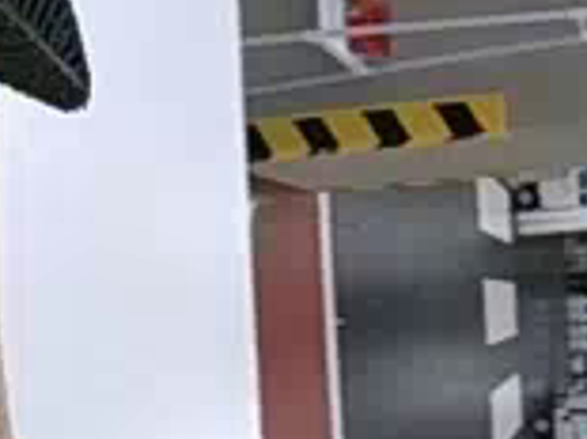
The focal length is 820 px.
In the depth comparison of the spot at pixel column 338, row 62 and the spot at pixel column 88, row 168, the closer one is the spot at pixel column 88, row 168.
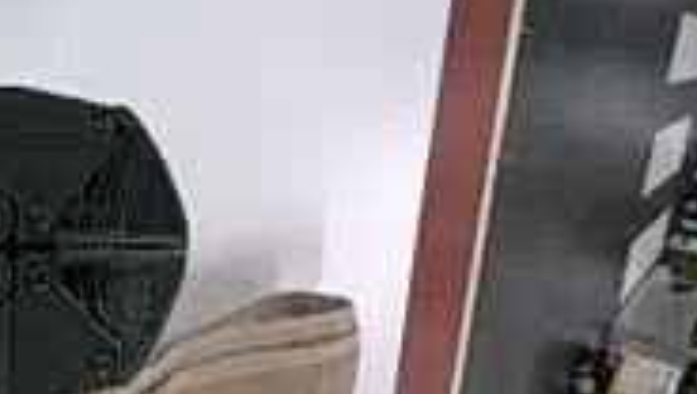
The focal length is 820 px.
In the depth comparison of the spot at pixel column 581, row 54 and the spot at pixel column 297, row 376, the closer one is the spot at pixel column 297, row 376.
